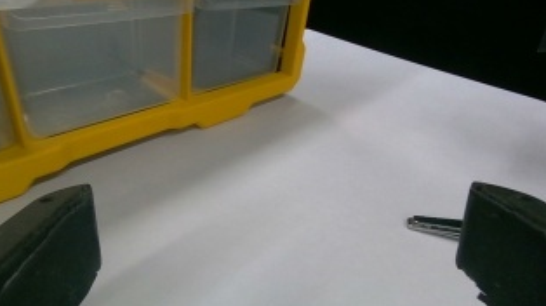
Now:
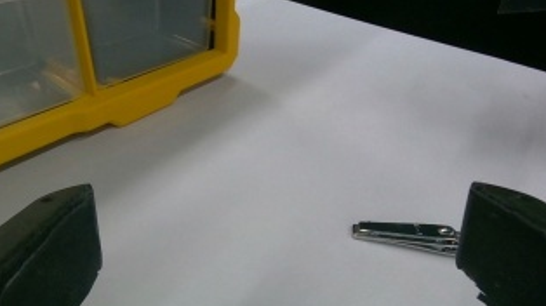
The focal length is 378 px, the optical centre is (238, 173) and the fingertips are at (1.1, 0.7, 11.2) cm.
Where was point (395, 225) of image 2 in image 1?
[445, 220]
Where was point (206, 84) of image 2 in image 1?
[272, 100]
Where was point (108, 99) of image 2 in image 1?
[197, 104]
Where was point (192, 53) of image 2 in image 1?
[262, 73]
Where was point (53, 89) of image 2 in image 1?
[151, 93]
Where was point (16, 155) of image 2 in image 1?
[124, 142]
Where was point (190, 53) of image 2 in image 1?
[261, 73]
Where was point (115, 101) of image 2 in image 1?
[202, 106]
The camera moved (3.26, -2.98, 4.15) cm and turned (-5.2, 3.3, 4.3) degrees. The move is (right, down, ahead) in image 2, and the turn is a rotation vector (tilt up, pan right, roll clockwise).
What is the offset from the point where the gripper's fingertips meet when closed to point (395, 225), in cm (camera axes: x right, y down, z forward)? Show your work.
Match in image 1: (445, 220)
Lens distortion: small
Corrected for the turn = (445, 220) rotated by (5.2, -3.3, -4.3) degrees = (418, 170)
Parallax in y = 170 - 225 = -55 px
Pixels from centre = 170 - 173 = -3 px
Depth = (focal length × move down - pixels from centre × move ahead) / parallax = (378 × (-2.98) - (-3) × 4.15) / (-55) = (-1126.44 - (-12.45)) / (-55) = -1113.99 / (-55) = 20.3 cm
Right of the camera = (x - centre x) × depth / focal length = (395 - 238) × 20.3 / 378 = 8.4 cm
Down from the camera = (y - centre y) × depth / focal length = (225 - 173) × 20.3 / 378 = 2.8 cm
Offset = (right, down, depth) - fingertips = (8.4, 2.8, 20.3) - (1.1, 0.7, 11.2) = (7.3, 2.1, 9.1) cm
Between the fingers? no
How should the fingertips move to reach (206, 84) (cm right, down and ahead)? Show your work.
Match in image 1: (272, 100)
Lens distortion: small
Corrected for the turn = (272, 100) rotated by (5.2, -3.3, -4.3) degrees = (244, 62)
Parallax in x = 244 - 206 = 38 px
Pixels from centre = 244 - 238 = 6 px
Depth = (focal length × move right - pixels from centre × move ahead) / parallax = (378 × 3.26 - 6 × 4.15) / 38 = (1232.28 - 24.9) / 38 = 1207.38 / 38 = 31.8 cm
Right of the camera = (x - centre x) × depth / focal length = (206 - 238) × 31.8 / 378 = -2.7 cm
Down from the camera = (y - centre y) × depth / focal length = (84 - 173) × 31.8 / 378 = -7.5 cm
Offset = (right, down, depth) - fingertips = (-2.7, -7.5, 31.8) - (1.1, 0.7, 11.2) = (-3.8, -8.2, 20.6) cm
Between the fingers? no
